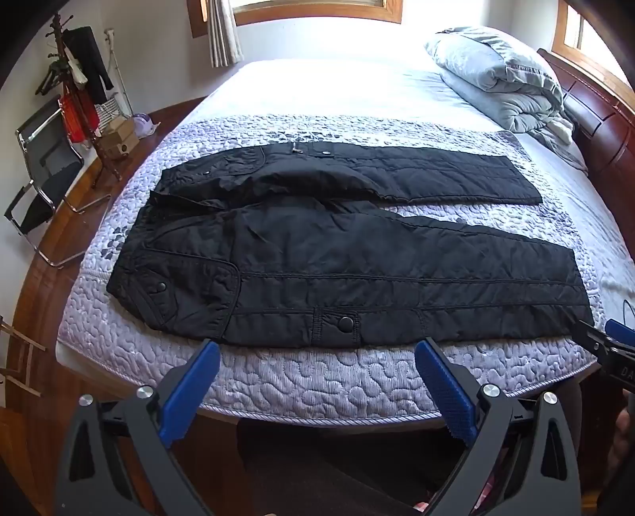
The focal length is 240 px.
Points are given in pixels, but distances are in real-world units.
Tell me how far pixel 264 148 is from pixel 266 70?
0.855m

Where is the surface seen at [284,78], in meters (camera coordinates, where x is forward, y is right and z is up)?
(0.843, -0.142, 0.852)

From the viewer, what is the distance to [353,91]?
29.61 inches

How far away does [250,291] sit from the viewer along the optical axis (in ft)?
1.074

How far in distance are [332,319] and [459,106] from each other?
40.54 inches

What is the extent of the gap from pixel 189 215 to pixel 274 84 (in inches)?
31.38

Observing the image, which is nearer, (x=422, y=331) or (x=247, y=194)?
(x=422, y=331)

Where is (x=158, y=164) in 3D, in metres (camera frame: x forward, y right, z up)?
(0.533, -0.439, 0.292)

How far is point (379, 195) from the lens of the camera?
15.89 inches

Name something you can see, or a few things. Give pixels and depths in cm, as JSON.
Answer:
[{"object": "bed", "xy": [317, 381], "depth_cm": 28.3}]

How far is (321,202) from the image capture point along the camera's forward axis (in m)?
0.399

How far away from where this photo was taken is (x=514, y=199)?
406mm

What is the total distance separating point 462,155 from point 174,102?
7.070ft

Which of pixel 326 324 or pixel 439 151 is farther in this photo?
pixel 439 151

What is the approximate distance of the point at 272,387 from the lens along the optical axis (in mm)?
281

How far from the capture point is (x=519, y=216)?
38.8cm

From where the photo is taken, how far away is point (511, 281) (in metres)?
0.309
